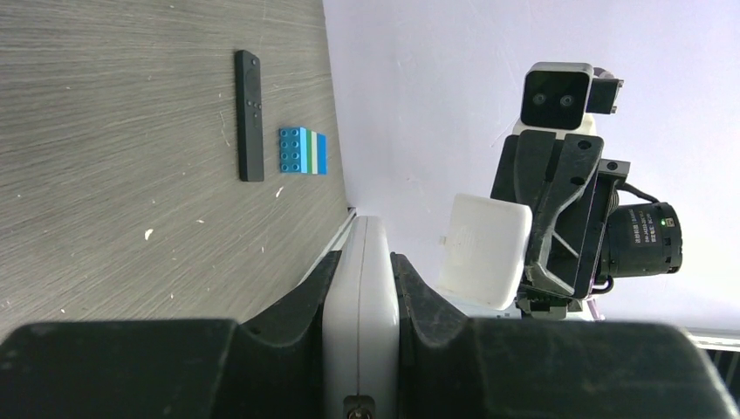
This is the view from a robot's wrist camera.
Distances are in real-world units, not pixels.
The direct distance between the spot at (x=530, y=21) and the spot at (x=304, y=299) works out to seventy-four centimetres.
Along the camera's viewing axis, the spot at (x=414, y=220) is eighty-six centimetres out.
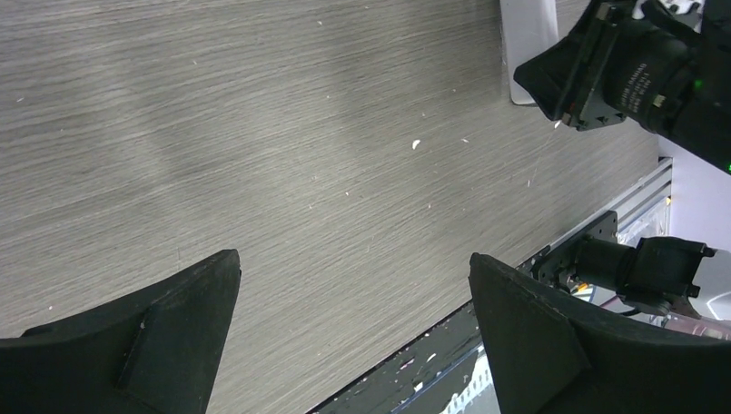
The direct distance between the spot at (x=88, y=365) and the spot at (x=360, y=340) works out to thirty-one centimetres.
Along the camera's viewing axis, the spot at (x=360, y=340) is thirty-six centimetres out.
